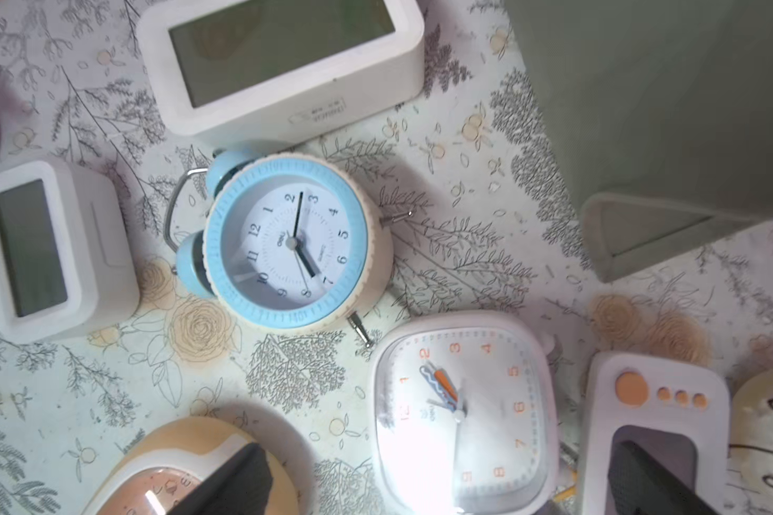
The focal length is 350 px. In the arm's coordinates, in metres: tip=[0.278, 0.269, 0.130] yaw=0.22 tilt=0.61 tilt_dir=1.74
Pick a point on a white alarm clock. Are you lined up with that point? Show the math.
White alarm clock: at (460, 392)
Going straight down, the gripper lands at: (435, 400)
Gap right in the picture ≈ 0.013 m
Gap up in the picture ≈ 0.004 m
Picture right, in the arm's axes = (cos(yaw), sin(yaw)) = (cos(0.22), sin(0.22)) = (0.976, 0.218)
Picture up, in the arm's axes = (-sin(yaw), cos(yaw)) = (-0.218, 0.976)
Move = gap right · picture right + gap up · picture up = 0.013 · (0.976, 0.218) + 0.004 · (-0.218, 0.976) = (0.012, 0.007) m
New position = tip + move = (0.278, 0.269) + (0.012, 0.007) = (0.290, 0.276) m
Length of the move = √(0.012² + 0.007²) = 0.014 m
Lined up (within 0.02 m)? 0.014 < 0.02, so yes
